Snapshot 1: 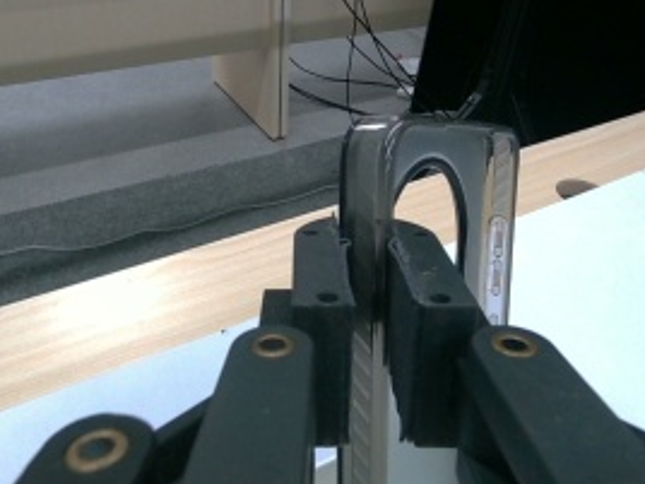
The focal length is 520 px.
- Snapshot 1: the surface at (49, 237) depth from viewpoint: 4ft.
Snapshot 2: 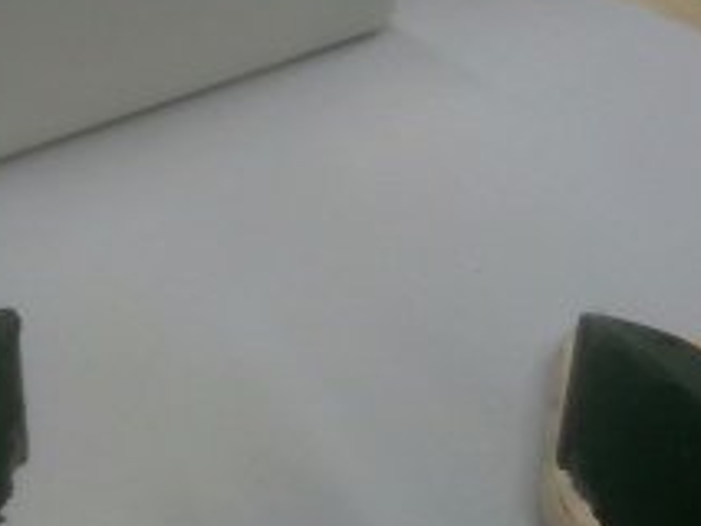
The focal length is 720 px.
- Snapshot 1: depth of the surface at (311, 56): 7ft.
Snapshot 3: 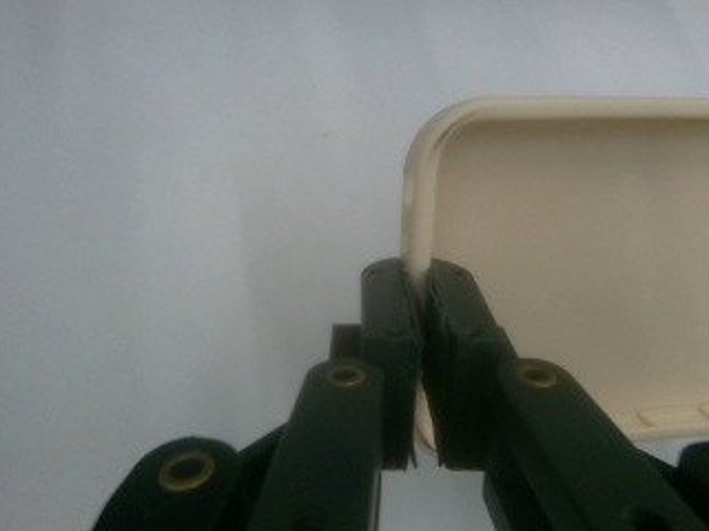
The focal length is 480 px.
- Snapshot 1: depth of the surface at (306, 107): 7ft.
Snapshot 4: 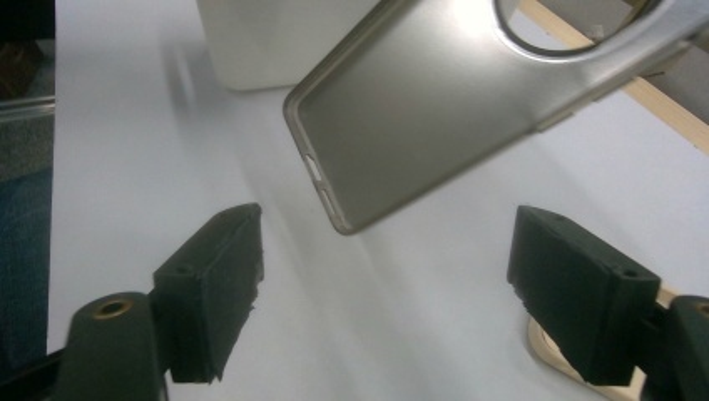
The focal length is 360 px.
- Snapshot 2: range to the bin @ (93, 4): 1ft.
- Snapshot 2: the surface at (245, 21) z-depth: 1ft.
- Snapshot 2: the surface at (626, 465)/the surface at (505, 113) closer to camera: The surface at (626, 465).
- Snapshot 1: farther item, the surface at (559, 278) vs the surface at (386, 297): The surface at (559, 278).
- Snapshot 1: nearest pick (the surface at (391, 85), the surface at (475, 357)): The surface at (475, 357).
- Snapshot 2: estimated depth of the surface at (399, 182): 1ft.
